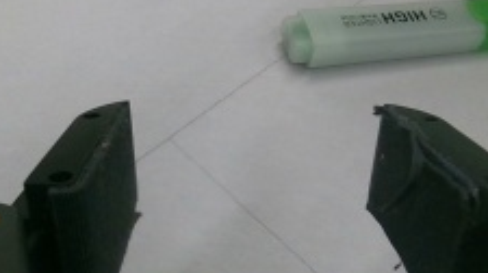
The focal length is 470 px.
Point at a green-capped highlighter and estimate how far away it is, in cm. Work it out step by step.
Pixel: (339, 35)
Opposite edges: (422, 4), (427, 56)
Apparent size = sqrt((427 - 422)**2 + (56 - 4)**2) = 52 px
Actual size ~ 2.2 cm
Depth = focal length * actual size / apparent size = 470 * 2.2 / 52 = 19.9 cm
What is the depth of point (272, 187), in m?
0.16
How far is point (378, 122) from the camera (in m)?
0.18
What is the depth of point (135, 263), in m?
0.15
